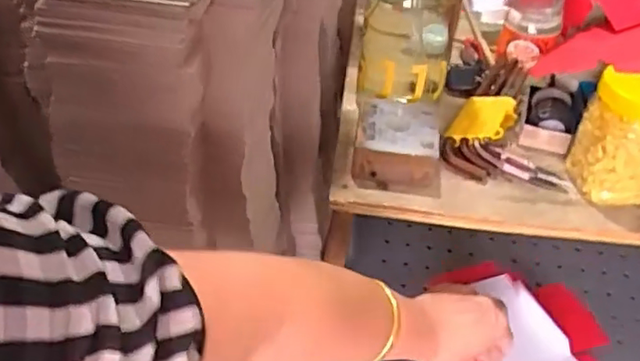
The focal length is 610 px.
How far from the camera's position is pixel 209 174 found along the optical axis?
42.7cm

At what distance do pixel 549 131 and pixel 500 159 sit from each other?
6.1 cm

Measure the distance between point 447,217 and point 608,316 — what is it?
0.887ft

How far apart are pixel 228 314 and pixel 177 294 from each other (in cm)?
5.7

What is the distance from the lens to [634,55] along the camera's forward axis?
0.594 meters

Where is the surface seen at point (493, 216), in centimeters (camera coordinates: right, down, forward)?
(14.8, 3.1, 51.7)

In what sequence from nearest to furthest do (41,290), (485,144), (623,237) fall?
(41,290) < (623,237) < (485,144)

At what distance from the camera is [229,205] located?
444mm

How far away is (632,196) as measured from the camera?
523mm

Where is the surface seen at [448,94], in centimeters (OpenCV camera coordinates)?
(14.1, -9.5, 66.5)

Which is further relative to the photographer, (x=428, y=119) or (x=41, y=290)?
(x=428, y=119)

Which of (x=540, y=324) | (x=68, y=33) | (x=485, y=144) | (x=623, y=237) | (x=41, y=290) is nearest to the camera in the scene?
(x=41, y=290)

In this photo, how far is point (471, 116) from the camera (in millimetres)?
579

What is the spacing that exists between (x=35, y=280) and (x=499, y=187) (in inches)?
17.06

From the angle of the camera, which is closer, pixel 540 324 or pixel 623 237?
pixel 623 237

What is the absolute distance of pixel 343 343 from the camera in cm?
39.7

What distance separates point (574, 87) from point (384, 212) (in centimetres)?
25.6

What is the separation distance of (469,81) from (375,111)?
0.542 feet

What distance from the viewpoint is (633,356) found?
61.7cm

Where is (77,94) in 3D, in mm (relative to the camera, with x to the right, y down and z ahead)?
(-143, -50, 359)

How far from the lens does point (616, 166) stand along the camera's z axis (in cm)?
50.4

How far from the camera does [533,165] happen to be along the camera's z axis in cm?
55.7

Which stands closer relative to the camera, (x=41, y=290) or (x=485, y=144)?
(x=41, y=290)
